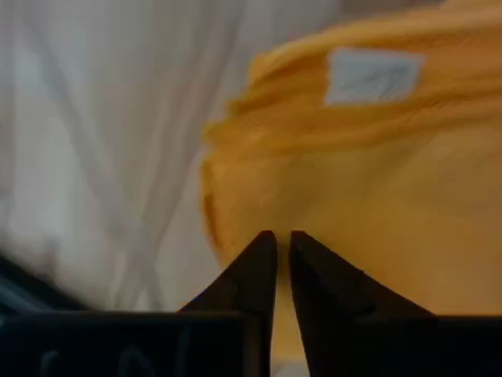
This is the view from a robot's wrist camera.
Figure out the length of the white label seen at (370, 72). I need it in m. 0.031 metres
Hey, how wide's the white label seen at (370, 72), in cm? 1.8 centimetres
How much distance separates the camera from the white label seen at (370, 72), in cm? 12.1 centimetres
